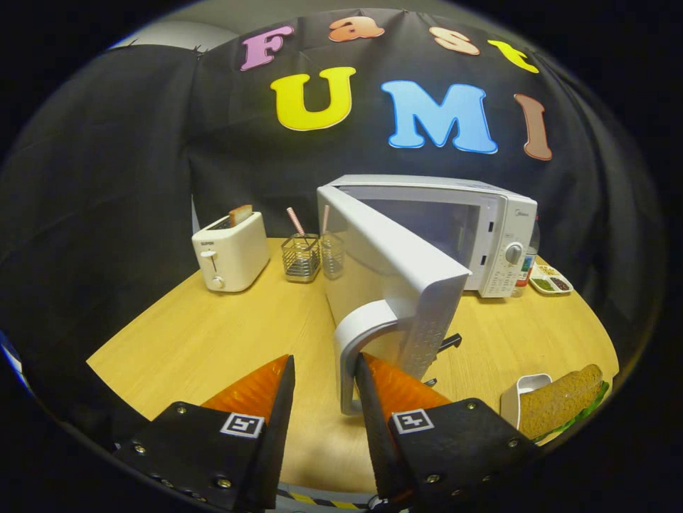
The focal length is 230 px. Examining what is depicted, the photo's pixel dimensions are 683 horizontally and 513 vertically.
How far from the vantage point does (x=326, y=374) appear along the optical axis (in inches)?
11.47

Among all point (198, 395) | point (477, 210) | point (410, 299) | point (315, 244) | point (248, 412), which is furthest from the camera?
point (315, 244)

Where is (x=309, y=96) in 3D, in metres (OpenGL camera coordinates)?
(-0.095, 0.644, -0.624)

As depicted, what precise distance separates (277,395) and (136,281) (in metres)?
0.885

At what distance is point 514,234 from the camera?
1.110 feet

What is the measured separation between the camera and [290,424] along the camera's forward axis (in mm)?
212

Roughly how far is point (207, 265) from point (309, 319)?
0.900 feet

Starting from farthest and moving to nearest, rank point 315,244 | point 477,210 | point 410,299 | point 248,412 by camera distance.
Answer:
point 315,244
point 477,210
point 410,299
point 248,412

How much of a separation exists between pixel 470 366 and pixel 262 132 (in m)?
0.960

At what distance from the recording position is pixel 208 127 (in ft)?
2.323

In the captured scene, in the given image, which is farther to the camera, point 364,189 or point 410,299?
point 364,189

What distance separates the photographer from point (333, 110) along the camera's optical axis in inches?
25.09

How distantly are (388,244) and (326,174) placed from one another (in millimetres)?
686

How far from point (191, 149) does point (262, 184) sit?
1.380ft

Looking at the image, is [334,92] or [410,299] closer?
[410,299]

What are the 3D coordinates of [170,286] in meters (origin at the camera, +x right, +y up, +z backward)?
(-0.705, -0.137, -0.769)

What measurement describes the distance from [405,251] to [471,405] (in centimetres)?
10.1

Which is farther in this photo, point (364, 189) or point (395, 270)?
point (364, 189)

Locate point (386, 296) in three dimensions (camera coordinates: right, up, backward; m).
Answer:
(0.029, -0.029, -0.145)

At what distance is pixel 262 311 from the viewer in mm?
440

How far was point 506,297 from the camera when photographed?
418 millimetres

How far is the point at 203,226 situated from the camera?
93.1 cm

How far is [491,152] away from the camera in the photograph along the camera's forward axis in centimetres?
55.7
